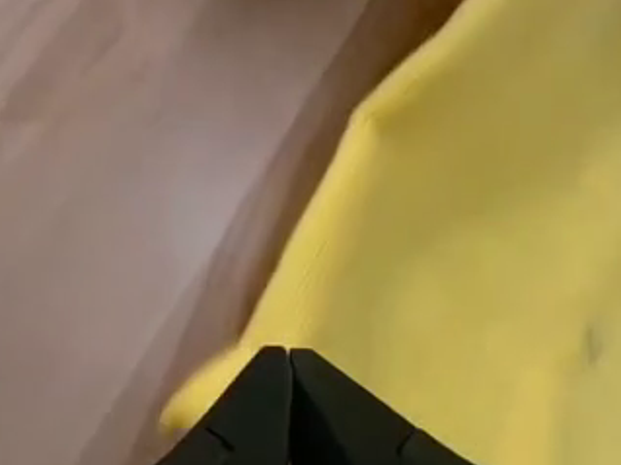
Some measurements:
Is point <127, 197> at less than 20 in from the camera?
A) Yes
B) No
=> A
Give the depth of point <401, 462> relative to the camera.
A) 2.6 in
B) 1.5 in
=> A
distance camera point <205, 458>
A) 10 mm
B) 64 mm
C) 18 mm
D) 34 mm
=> B
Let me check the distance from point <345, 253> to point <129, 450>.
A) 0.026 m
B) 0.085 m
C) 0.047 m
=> B
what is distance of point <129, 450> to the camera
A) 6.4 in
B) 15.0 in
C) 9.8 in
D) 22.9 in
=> A
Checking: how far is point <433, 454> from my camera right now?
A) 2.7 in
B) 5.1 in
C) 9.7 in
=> A
